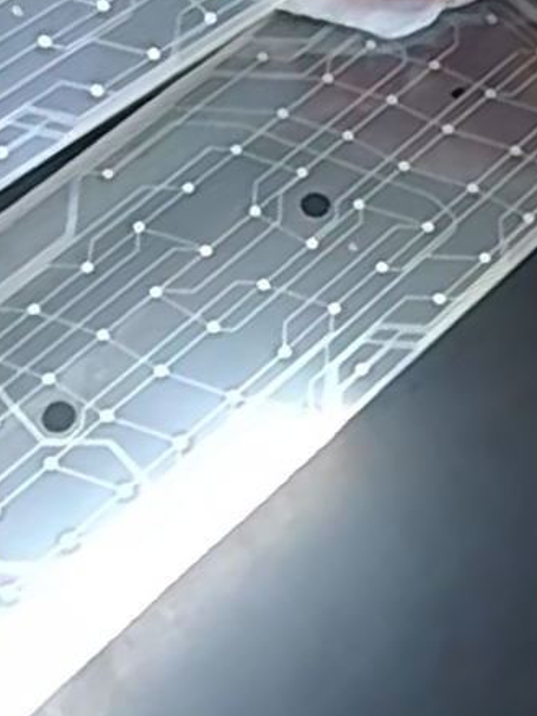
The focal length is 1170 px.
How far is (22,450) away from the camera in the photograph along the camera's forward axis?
1.022 ft

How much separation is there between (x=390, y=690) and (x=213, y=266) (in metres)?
0.122

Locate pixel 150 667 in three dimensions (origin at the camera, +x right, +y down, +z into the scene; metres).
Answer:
(-0.028, 0.075, 0.292)

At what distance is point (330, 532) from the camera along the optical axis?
0.998ft

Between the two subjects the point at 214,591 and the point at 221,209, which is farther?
the point at 221,209

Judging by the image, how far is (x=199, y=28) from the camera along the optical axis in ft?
1.042

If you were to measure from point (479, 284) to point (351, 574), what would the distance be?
88mm

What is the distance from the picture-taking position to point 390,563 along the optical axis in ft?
0.996

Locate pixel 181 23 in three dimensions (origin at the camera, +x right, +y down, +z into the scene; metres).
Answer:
(-0.024, -0.092, 0.316)

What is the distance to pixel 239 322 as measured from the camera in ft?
1.062

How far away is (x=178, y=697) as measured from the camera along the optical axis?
289mm

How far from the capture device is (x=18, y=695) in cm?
29.1

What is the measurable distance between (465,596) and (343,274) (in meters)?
0.093

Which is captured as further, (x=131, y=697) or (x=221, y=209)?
(x=221, y=209)

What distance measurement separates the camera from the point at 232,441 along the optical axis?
0.311 meters

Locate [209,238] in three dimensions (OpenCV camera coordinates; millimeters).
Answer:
(-17, -34, 333)

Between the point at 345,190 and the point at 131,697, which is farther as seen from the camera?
the point at 345,190

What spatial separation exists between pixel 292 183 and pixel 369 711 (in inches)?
5.74

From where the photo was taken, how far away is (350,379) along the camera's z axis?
317mm

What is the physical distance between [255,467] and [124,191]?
9.1cm

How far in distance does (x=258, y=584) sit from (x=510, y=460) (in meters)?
0.074
